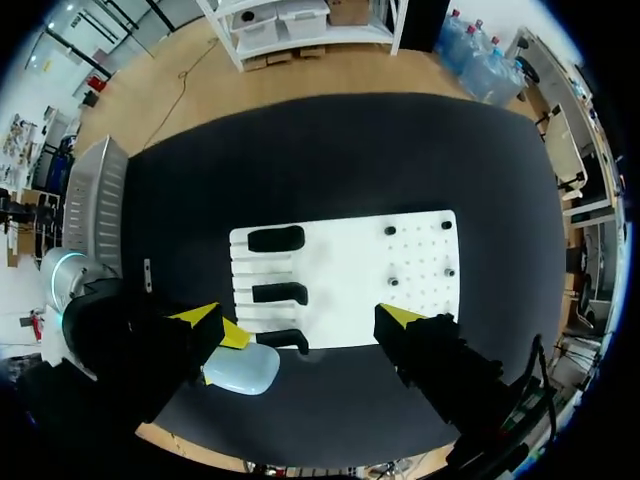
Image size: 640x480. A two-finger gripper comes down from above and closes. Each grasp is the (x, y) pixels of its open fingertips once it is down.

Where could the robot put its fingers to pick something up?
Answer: [[282, 273], [284, 308]]

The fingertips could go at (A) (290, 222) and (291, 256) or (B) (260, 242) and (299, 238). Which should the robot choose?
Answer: A

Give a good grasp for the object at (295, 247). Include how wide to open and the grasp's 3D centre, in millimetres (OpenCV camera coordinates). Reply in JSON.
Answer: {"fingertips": [[278, 220], [280, 261]], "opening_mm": 48, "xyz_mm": [-32, 9, 245]}

